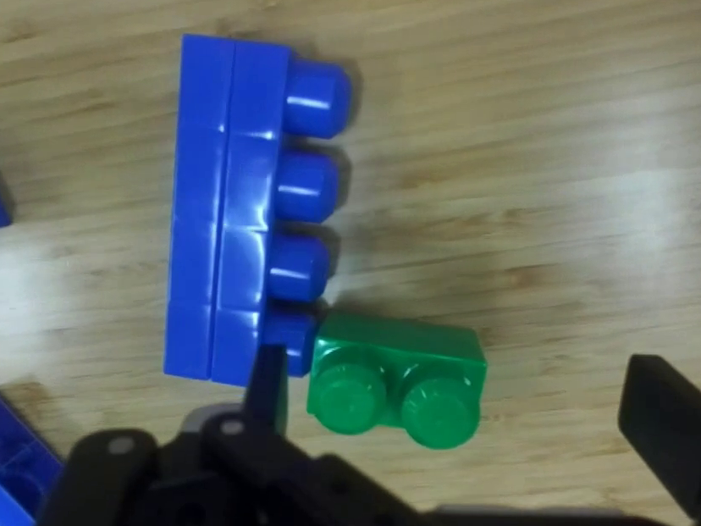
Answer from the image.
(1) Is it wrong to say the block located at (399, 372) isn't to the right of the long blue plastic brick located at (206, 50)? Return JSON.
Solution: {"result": "yes"}
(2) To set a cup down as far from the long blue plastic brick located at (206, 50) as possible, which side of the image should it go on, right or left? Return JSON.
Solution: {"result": "right"}
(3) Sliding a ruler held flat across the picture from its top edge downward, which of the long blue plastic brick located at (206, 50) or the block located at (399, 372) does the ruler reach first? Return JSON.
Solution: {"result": "the long blue plastic brick"}
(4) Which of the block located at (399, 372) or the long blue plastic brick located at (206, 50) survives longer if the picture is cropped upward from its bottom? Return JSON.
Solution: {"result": "the long blue plastic brick"}
